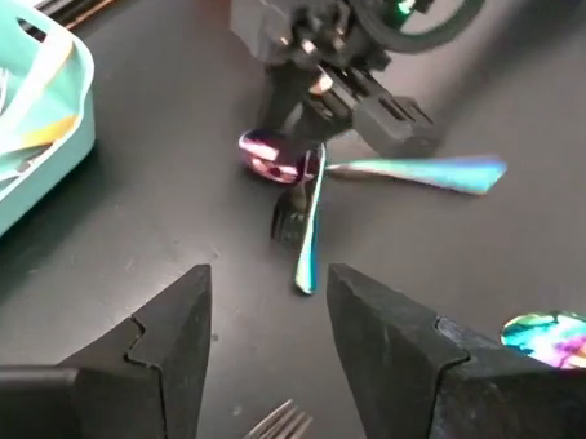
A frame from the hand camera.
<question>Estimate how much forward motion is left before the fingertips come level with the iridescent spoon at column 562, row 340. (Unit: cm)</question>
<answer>I'd say 14.1 cm.</answer>
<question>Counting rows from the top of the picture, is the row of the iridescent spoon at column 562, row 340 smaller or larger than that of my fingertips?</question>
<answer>The row number is larger for the iridescent spoon at column 562, row 340.</answer>
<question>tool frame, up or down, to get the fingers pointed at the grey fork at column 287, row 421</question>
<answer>It's down.</answer>
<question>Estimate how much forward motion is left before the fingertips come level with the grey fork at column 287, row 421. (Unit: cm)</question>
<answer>I'd say 10.2 cm.</answer>
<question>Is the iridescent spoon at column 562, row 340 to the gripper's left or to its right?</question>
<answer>Right for the iridescent spoon at column 562, row 340.</answer>
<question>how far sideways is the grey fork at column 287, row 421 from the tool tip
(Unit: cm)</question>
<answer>Probably 2.3 cm right.</answer>
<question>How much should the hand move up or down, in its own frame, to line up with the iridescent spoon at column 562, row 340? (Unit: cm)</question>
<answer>The gripper should go 12.5 cm down.</answer>
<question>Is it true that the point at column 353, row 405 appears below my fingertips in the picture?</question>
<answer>Yes.</answer>
